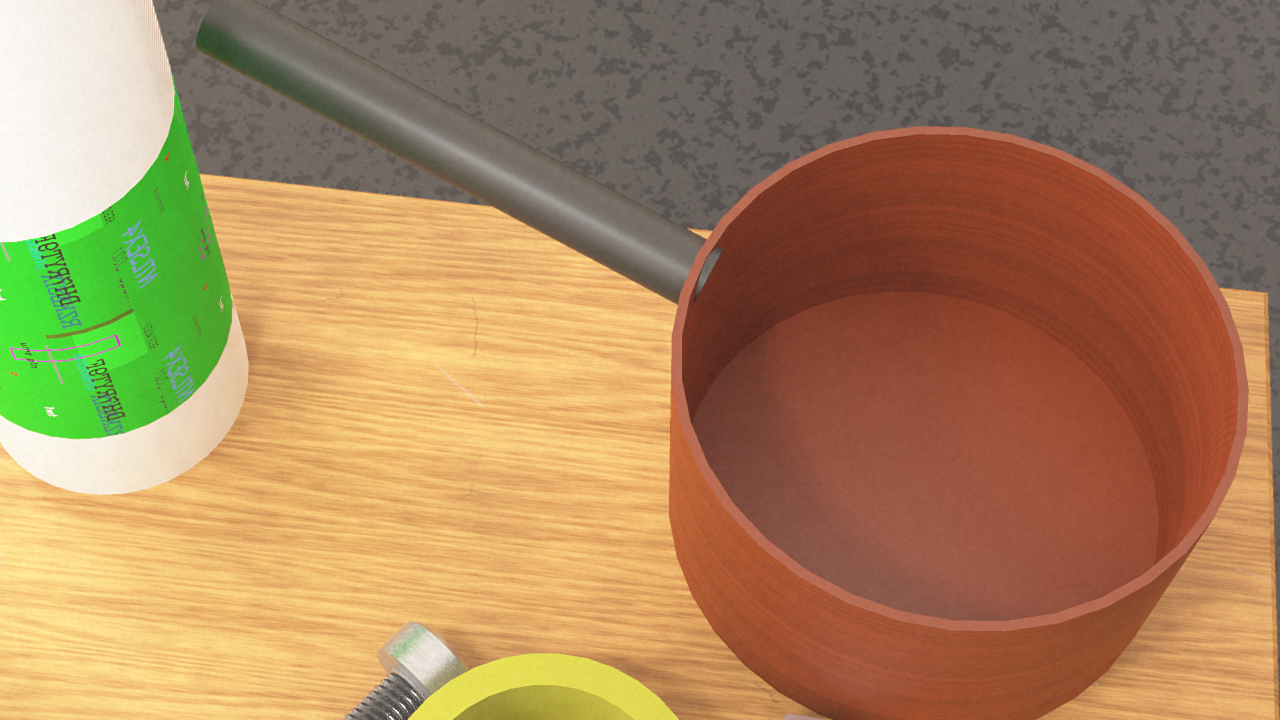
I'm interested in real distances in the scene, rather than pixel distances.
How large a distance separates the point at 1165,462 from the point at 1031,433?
0.151 feet

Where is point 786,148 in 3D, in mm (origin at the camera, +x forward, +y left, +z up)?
(1671, -112, 162)

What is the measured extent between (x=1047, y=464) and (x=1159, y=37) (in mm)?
1079

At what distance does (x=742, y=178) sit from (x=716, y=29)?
0.142 meters

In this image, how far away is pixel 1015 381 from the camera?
745 millimetres

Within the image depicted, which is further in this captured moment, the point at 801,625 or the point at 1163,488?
the point at 1163,488

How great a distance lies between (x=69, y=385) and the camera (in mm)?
656

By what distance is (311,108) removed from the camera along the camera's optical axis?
2.200 ft

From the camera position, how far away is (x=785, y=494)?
0.722 m

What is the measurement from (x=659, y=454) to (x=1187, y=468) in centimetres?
17.2

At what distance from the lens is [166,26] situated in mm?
1715

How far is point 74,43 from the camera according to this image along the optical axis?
536mm

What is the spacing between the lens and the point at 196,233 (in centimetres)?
64.8

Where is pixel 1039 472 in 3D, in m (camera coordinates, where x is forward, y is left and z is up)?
(0.728, -0.133, -0.037)

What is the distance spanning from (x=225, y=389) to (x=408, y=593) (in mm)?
90

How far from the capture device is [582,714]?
2.159 feet

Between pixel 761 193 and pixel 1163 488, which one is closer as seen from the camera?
pixel 761 193

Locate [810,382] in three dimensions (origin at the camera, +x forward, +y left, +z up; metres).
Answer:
(0.743, -0.058, -0.008)

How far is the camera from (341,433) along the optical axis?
73.4 cm

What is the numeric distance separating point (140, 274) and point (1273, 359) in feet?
3.732

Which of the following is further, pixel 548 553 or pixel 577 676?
pixel 548 553
